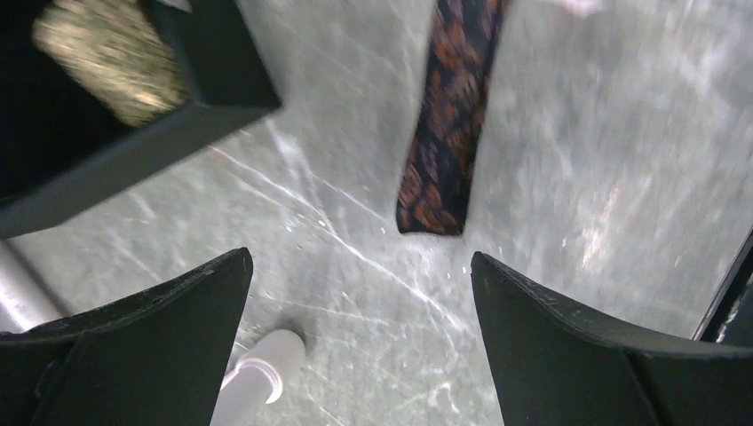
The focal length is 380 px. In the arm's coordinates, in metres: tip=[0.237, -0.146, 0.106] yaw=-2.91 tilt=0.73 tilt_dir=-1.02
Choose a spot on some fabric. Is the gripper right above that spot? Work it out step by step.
Fabric: pixel (435, 186)
Spot straight below the gripper: (397, 224)
Gap right in the image ≈ 0.021 m
Gap up in the image ≈ 0.022 m
Image right, in the arm's axes = (cos(yaw), sin(yaw)) = (cos(-2.91), sin(-2.91)) = (-0.973, -0.230)
Image up, in the arm's axes = (-sin(yaw), cos(yaw)) = (0.230, -0.973)
Move = gap right × image right + gap up × image up = 0.021 × (-0.973, -0.230) + 0.022 × (0.230, -0.973) = (-0.015, -0.026) m
Goal = tip + move = (0.237, -0.146) + (-0.015, -0.026) = (0.222, -0.172) m
Length of the move = √((-0.015)² + (-0.026)²) = 0.030 m
Lined up (within 0.02 m)? 0.030 ≥ 0.02, so no
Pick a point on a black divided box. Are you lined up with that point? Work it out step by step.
Black divided box: pixel (71, 177)
Spot straight below the gripper: (397, 224)
Gap right in the image ≈ -0.174 m
Gap up in the image ≈ 0.025 m
Image right, in the arm's axes = (cos(yaw), sin(yaw)) = (cos(-2.91), sin(-2.91)) = (-0.973, -0.230)
Image up, in the arm's axes = (-sin(yaw), cos(yaw)) = (0.230, -0.973)
Move = gap right × image right + gap up × image up = -0.174 × (-0.973, -0.230) + 0.025 × (0.230, -0.973) = (0.175, 0.016) m
Goal = tip + move = (0.237, -0.146) + (0.175, 0.016) = (0.412, -0.130) m
Length of the move = √(0.175² + 0.016²) = 0.176 m
Lined up (within 0.02 m)? 0.176 ≥ 0.02, so no
